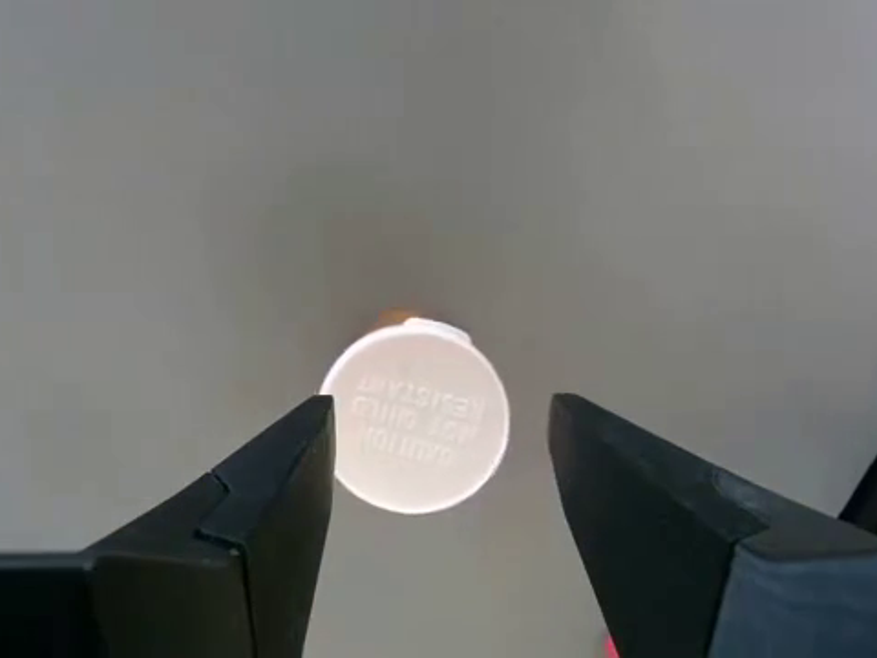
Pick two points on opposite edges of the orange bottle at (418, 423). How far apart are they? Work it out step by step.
Real size ≈ 4.5 cm
Edge pixels: (401, 322), (434, 511)
Apparent size = sqrt((434 - 401)^2 + (511 - 322)^2) = 192 px
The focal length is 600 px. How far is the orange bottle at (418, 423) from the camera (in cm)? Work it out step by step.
Depth = focal length * real size / apparent size = 600 * 4.5 / 192 = 14.1 cm
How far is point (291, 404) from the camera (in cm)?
20.3
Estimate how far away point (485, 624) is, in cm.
21.5
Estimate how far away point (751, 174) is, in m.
0.19
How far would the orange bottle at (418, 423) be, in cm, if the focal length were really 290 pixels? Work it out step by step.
Depth = focal length * real size / apparent size = 290 * 4.5 / 192 = 6.8 cm
